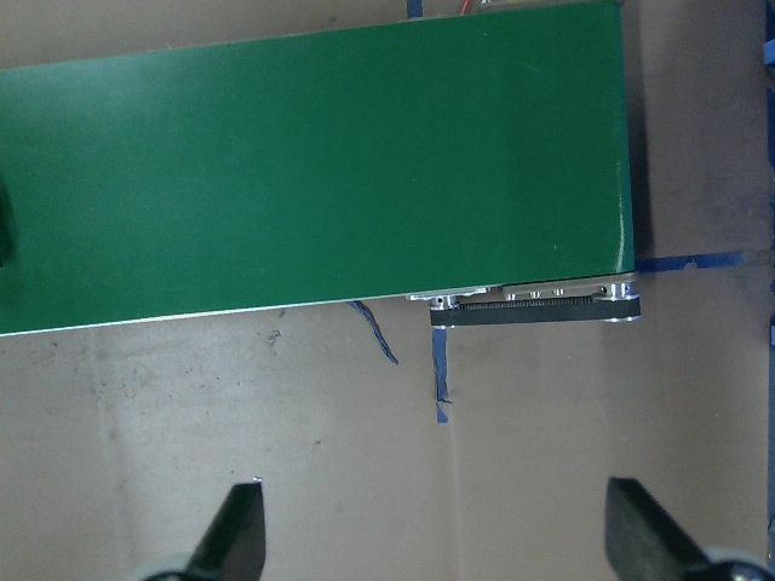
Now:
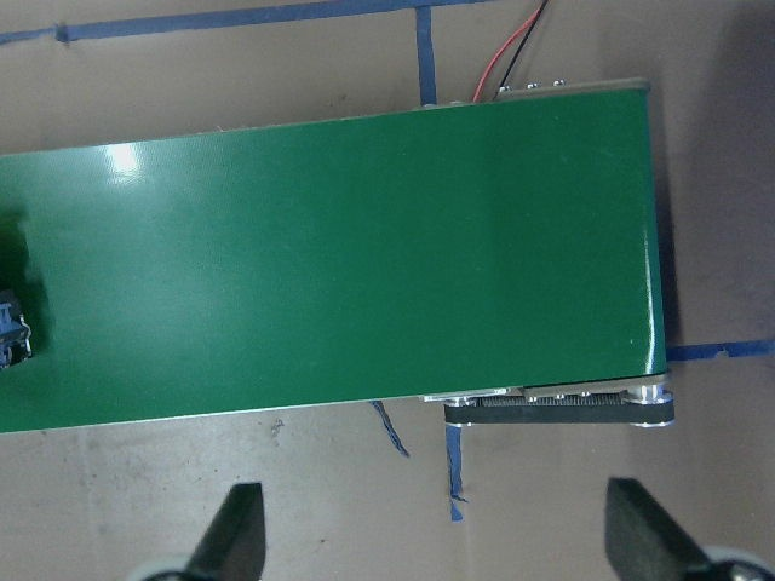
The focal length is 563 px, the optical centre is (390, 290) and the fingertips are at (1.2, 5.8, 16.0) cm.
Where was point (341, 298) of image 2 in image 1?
[329, 202]
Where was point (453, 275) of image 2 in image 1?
[436, 178]
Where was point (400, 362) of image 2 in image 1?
[386, 263]
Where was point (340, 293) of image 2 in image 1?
[328, 197]
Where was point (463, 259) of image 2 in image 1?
[445, 163]
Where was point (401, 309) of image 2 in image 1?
[387, 211]
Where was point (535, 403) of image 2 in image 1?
[514, 304]
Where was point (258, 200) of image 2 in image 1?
[248, 109]
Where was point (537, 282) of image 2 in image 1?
[515, 185]
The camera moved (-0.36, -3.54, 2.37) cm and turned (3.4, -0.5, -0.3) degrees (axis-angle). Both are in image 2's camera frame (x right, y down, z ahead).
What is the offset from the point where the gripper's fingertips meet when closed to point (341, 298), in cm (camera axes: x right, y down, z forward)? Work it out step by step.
In image 1: (329, 202)
Lens distortion: small
Without the rotation = (329, 202) rotated by (-3.4, 0.5, 0.3) degrees = (335, 236)
Shift in y = 236 − 298 = -62 px
Pixels from centre = 236 − 290 = -54 px
Depth = (focal length × move down − pixels from centre × move ahead) / shift = (563 × (-3.54) − (-54) × 2.37) / (-62) = (-1993.02 − (-127.98)) / (-62) = -1865.04 / (-62) = 30.1 cm
Right of the camera = (x − centre x) × depth / focal length = (341 − 390) × 30.1 / 563 = -2.6 cm
Down from the camera = (y − centre y) × depth / focal length = (298 − 290) × 30.1 / 563 = 0.4 cm
Offset = (right, down, depth) − fingertips = (-2.6, 0.4, 30.1) − (1.2, 5.8, 16.0) = (-3.8, -5.4, 14.1) cm
Between the fingers? no
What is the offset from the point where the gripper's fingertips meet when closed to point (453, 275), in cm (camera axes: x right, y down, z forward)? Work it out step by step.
In image 1: (436, 178)
Lens distortion: small
Without the rotation = (436, 178) rotated by (-3.4, 0.5, 0.3) degrees = (441, 213)
Shift in y = 213 − 275 = -62 px
Pixels from centre = 213 − 290 = -77 px
Depth = (focal length × move down − pixels from centre × move ahead) / shift = (563 × (-3.54) − (-77) × 2.37) / (-62) = (-1993.02 − (-182.49)) / (-62) = -1810.53 / (-62) = 29.2 cm
Right of the camera = (x − centre x) × depth / focal length = (453 − 390) × 29.2 / 563 = 3.3 cm
Down from the camera = (y − centre y) × depth / focal length = (275 − 290) × 29.2 / 563 = -0.8 cm
Offset = (right, down, depth) − fingertips = (3.3, -0.8, 29.2) − (1.2, 5.8, 16.0) = (2.1, -6.6, 13.2) cm
Between the fingers? no
